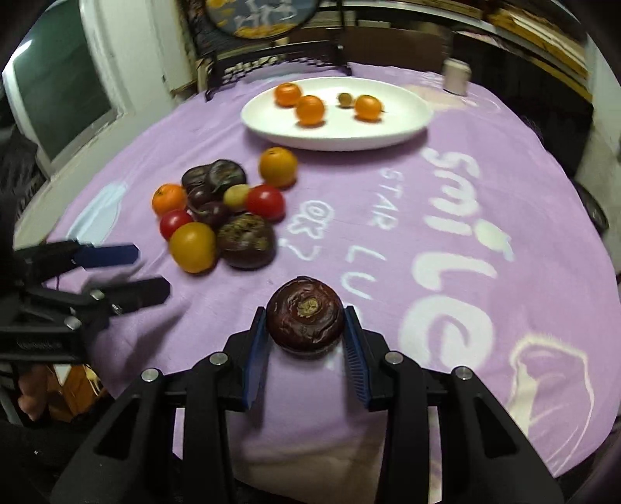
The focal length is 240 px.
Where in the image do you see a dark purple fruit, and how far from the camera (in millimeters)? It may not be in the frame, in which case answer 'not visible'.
<305, 315>, 111 mm
